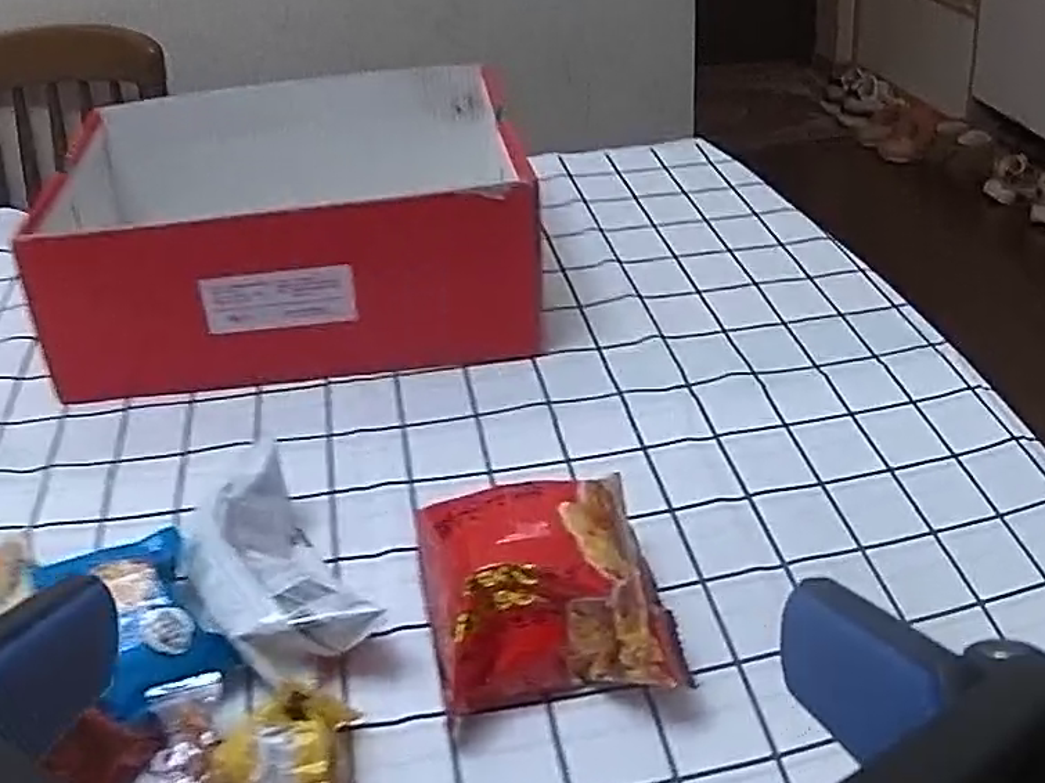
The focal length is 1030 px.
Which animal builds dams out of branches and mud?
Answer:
The beaver
what is distance of the object near column 546, row 596 to the camera
Tell me briefly.
Answer:
36.3 cm or so.
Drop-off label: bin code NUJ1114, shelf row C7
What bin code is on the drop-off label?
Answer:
NUJ1114
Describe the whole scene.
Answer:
A table covered with a white cloth with dark grid lines holds an open red box and several packaged snacks in red, blue, silver and yellow wrappers. Two blue and black gripper fingers reach in from the lower corners. A wooden chair stands behind the table on the left, and shoes are lined up on the dark floor at the upper right.
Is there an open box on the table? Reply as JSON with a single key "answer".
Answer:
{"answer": "yes"}
